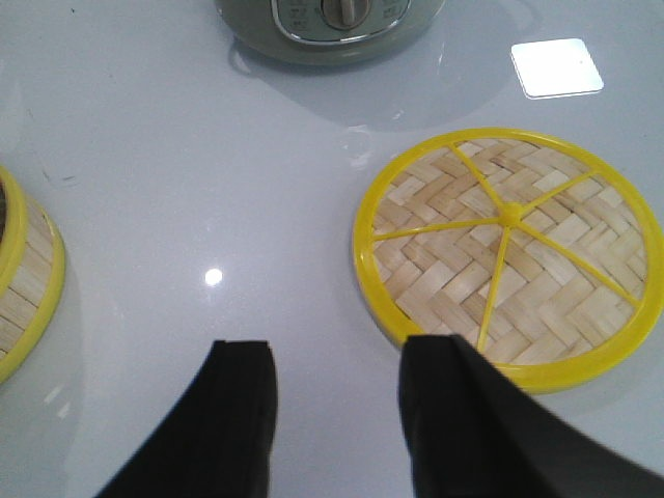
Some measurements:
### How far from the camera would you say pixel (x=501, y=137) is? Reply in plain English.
Maybe 42.7 cm.

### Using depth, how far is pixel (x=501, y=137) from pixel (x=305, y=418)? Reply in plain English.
About 27.2 cm.

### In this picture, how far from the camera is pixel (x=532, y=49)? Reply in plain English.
The depth is 51.5 cm.

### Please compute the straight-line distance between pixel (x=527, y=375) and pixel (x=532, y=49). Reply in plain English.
About 34.4 cm apart.

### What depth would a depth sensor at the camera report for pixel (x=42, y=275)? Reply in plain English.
I'd estimate 38.0 cm.

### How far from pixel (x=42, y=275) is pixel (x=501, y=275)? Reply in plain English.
About 32.9 cm.

